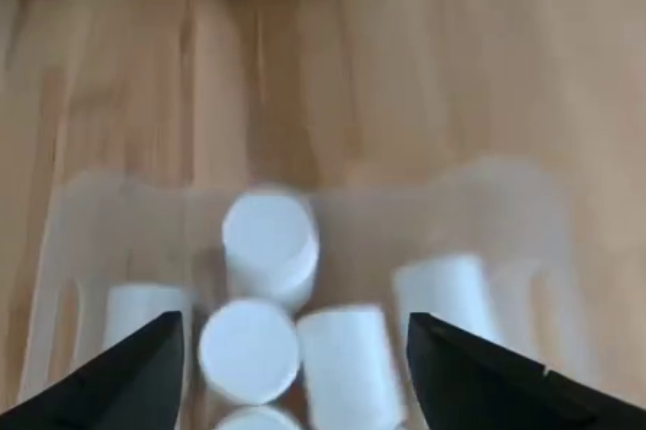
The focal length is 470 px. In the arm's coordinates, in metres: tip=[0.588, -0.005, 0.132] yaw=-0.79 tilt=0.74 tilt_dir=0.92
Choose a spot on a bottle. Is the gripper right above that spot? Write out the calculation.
Bottle: pixel (357, 410)
Spot straight below the gripper: (311, 377)
Offset right in the picture ≈ 0.018 m
Offset up in the picture ≈ -0.013 m
Picture right, in the arm's axes = (cos(yaw), sin(yaw)) = (cos(-0.79), sin(-0.79)) = (0.704, -0.710)
Picture up, in the arm's axes = (-sin(yaw), cos(yaw)) = (0.710, 0.704)
Move = offset right · picture right + offset up · picture up = 0.018 · (0.704, -0.710) + (-0.013) · (0.710, 0.704) = (0.003, -0.022) m
Target = tip + move = (0.588, -0.005) + (0.003, -0.022) = (0.591, -0.027) m
Distance to move = √(0.003² + (-0.022)²) = 0.022 m
Lined up (within 0.02 m)? 0.022 ≥ 0.02, so no
